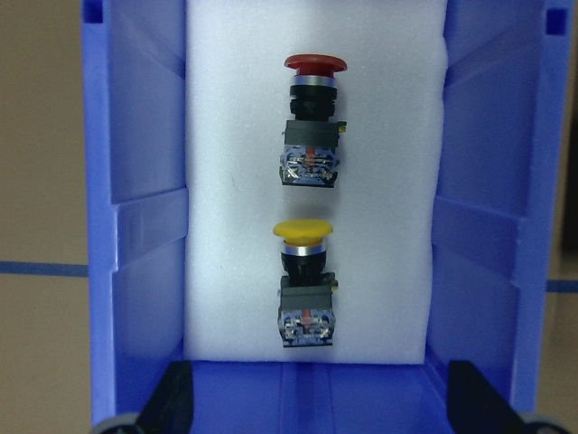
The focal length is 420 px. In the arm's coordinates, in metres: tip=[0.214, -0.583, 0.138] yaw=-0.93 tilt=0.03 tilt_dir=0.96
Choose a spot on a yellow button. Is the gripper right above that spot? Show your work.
Yellow button: pixel (302, 231)
Where the gripper would land: (314, 297)
Offset right in the picture ≈ -0.008 m
Offset up in the picture ≈ 0.042 m
Picture right, in the arm's axes = (cos(yaw), sin(yaw)) = (cos(-0.93), sin(-0.93)) = (0.598, -0.802)
Picture up, in the arm's axes = (-sin(yaw), cos(yaw)) = (0.802, 0.598)
Move = offset right × picture right + offset up × picture up = -0.008 × (0.598, -0.802) + 0.042 × (0.802, 0.598) = (0.029, 0.032) m
Goal = tip + move = (0.214, -0.583) + (0.029, 0.032) = (0.243, -0.551) m
Distance to move = √(0.029² + 0.032²) = 0.043 m
Lined up (within 0.02 m)? 0.043 ≥ 0.02, so no
